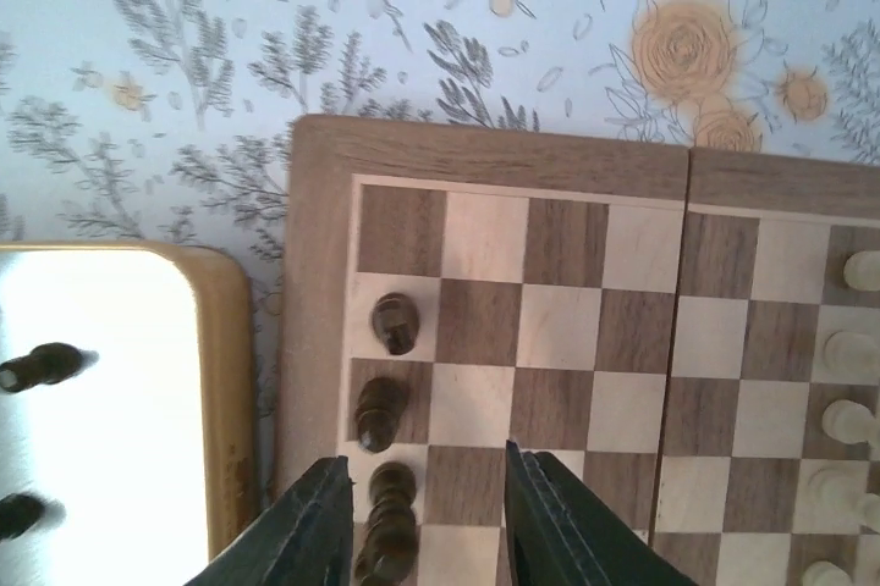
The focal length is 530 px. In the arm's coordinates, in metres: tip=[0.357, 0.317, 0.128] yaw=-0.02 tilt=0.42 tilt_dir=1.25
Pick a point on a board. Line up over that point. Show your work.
Board: at (567, 330)
Going straight down, the gripper lands at: (409, 380)
Offset right in the picture: about 0.059 m
Offset up in the picture: about 0.017 m
Picture right, in the arm's axes = (cos(yaw), sin(yaw)) = (cos(-0.02), sin(-0.02)) = (1.000, -0.020)
Picture up, in the arm's axes = (-sin(yaw), cos(yaw)) = (0.020, 1.000)
Move = offset right * picture right + offset up * picture up = 0.059 * (1.000, -0.020) + 0.017 * (0.020, 1.000) = (0.059, 0.016) m
Target = tip + move = (0.357, 0.317) + (0.059, 0.016) = (0.416, 0.333) m
Distance to move = sqrt(0.059^2 + 0.016^2) = 0.061 m
Already lined up (within 0.02 m)? 0.061 >= 0.02, so no
